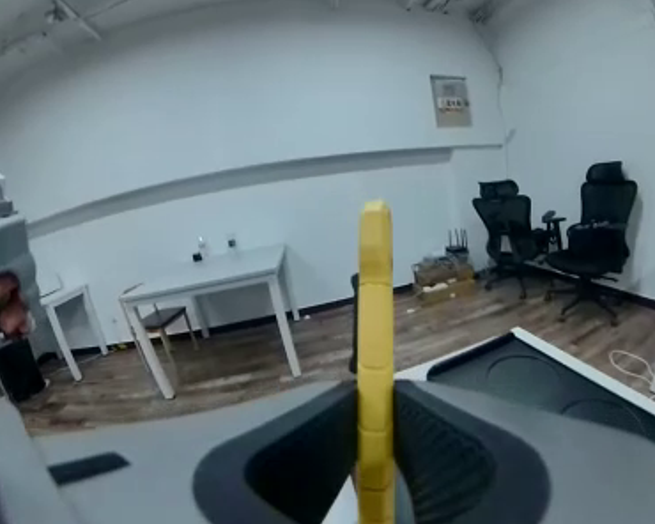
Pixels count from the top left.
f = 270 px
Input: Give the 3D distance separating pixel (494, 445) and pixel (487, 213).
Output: 2.39 m
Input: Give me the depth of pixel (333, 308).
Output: 2.63 m
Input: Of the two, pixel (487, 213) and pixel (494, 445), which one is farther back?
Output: pixel (487, 213)
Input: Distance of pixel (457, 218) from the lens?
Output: 2.56 m
